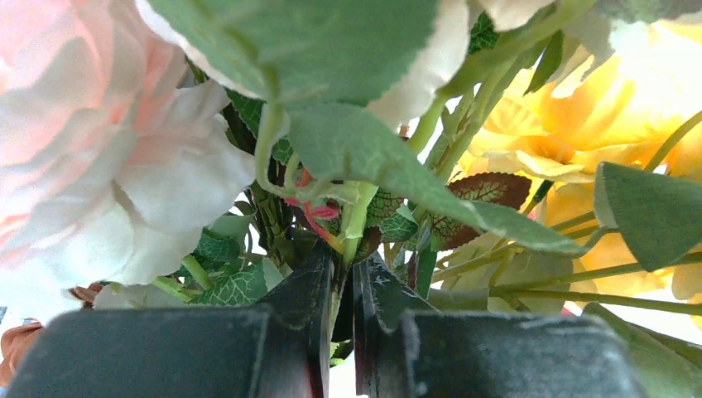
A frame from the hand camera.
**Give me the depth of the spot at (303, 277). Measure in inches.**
3.9 in.

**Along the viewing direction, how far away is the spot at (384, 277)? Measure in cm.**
About 9.8 cm.

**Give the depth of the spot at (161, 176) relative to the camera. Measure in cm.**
Estimated at 9.5 cm.

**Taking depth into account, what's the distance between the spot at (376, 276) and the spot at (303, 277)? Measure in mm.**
Best guess: 20 mm.

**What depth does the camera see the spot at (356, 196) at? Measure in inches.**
Depth: 3.9 in.

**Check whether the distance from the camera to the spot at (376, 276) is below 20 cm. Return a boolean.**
True

